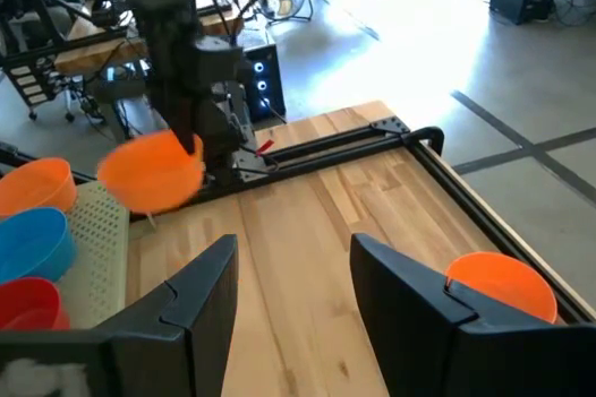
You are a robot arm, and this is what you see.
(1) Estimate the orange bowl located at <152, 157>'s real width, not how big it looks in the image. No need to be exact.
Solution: about 11cm
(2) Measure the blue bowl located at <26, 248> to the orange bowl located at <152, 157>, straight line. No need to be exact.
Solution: about 22cm
